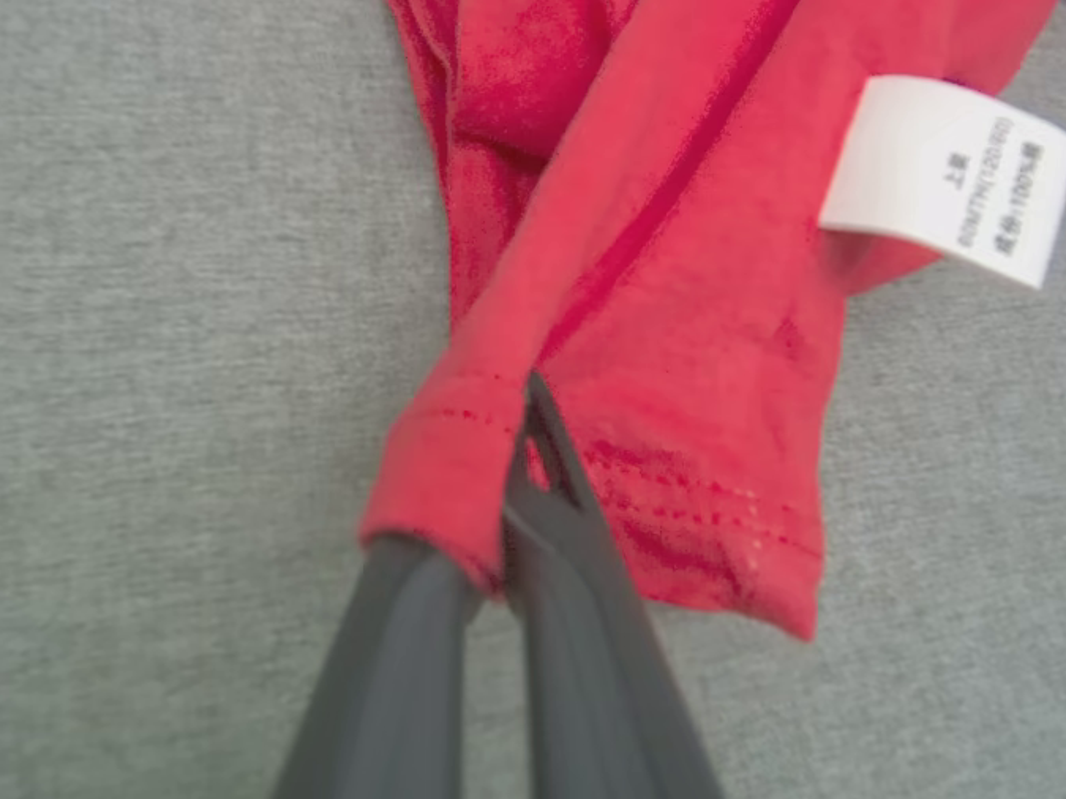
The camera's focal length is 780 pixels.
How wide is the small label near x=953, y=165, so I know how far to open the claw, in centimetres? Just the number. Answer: 3.2
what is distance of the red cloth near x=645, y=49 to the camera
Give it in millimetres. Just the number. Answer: 119
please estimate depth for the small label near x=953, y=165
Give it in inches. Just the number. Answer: 4.5
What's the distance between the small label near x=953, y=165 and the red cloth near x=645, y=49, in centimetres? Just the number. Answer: 4.9
